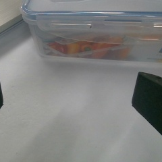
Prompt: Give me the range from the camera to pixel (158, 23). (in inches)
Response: About 5.5 in.

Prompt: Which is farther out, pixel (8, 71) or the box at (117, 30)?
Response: Pixel (8, 71).

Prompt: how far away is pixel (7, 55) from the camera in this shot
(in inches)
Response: About 7.5 in.

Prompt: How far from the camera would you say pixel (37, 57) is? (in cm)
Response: About 19.0 cm.

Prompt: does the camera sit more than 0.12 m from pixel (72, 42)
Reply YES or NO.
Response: YES.

